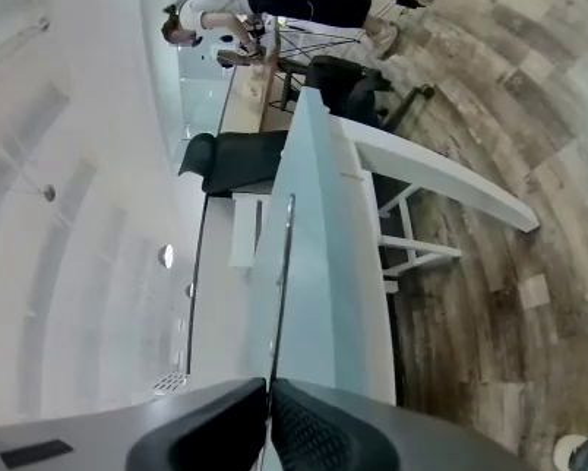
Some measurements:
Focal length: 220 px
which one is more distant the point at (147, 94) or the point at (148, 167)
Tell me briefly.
The point at (148, 167) is more distant.

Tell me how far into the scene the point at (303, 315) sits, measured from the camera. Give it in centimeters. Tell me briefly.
Around 21 centimeters.

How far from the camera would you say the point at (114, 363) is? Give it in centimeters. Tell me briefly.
Roughly 304 centimeters from the viewpoint.

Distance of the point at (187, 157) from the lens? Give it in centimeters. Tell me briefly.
Roughly 107 centimeters.

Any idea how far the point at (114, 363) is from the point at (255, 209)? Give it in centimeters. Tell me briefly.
approx 463 centimeters

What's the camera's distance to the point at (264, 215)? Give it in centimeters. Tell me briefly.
The camera is 103 centimeters from the point at (264, 215).

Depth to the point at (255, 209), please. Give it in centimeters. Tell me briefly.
Depth: 103 centimeters.

